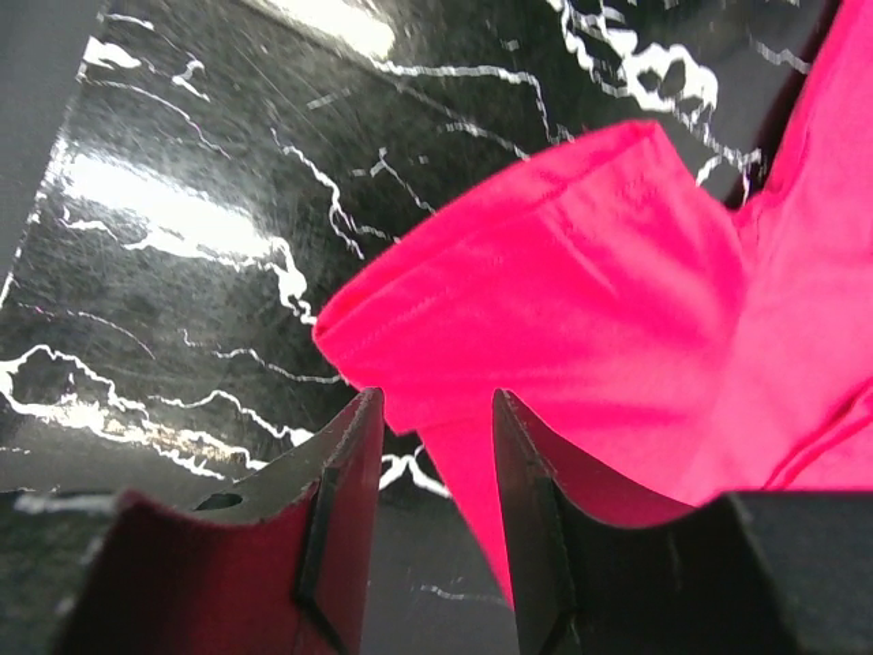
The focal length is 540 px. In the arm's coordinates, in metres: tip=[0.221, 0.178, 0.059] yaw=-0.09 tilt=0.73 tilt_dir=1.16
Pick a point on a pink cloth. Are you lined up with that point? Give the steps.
Pink cloth: pixel (686, 335)
Going straight down, the gripper lands at: (401, 363)
Gap right in the image ~ 0.122 m
Gap up in the image ~ 0.004 m
Image right, in the arm's axes = (cos(yaw), sin(yaw)) = (cos(-0.09), sin(-0.09)) = (0.996, -0.090)
Image up, in the arm's axes = (-sin(yaw), cos(yaw)) = (0.090, 0.996)
Move = gap right * image right + gap up * image up = 0.122 * (0.996, -0.090) + 0.004 * (0.090, 0.996) = (0.122, -0.007) m
New position = tip + move = (0.221, 0.178) + (0.122, -0.007) = (0.343, 0.171) m
Length of the move = sqrt(0.122**2 + (-0.007)**2) = 0.122 m
Lined up (within 0.02 m)? 0.122 >= 0.02, so no
